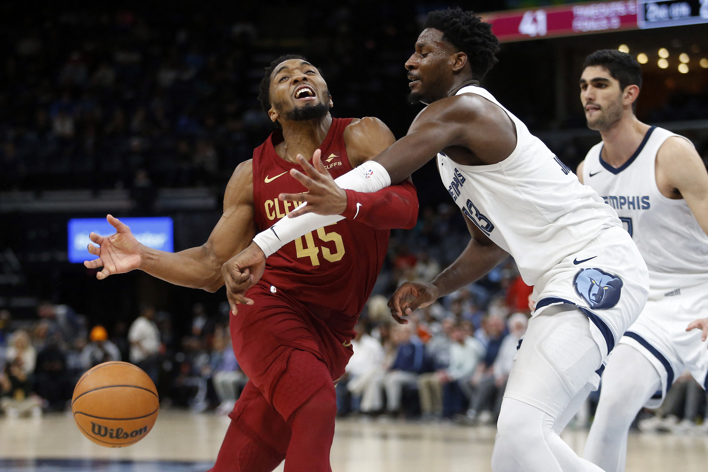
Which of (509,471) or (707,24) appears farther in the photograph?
(707,24)

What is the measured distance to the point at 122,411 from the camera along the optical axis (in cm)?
353

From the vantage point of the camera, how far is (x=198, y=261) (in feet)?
11.4

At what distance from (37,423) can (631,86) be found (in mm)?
10437

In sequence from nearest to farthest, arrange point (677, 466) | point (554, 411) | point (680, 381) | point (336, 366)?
point (554, 411)
point (336, 366)
point (677, 466)
point (680, 381)

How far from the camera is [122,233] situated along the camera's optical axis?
128 inches

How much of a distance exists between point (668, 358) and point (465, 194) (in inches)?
59.4

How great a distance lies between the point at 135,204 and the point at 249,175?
12.4m

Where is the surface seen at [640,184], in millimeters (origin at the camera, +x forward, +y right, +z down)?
(4016, 1506, -273)

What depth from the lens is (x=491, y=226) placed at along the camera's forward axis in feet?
10.8

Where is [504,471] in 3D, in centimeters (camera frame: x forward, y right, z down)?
(304, 60, 94)

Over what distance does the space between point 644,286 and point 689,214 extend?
41.5 inches

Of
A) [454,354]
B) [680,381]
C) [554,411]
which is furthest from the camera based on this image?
[454,354]

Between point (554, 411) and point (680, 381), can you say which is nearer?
point (554, 411)

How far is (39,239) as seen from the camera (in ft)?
51.9

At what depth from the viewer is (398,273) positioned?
14070mm

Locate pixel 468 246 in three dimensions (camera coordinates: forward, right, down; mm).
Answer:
(3820, 571, 55)

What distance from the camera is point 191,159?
16578mm

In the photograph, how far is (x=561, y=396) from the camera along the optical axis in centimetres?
293

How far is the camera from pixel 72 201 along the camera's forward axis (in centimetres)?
1568

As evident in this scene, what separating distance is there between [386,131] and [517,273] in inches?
376

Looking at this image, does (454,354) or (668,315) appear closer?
(668,315)

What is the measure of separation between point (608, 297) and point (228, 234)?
170cm
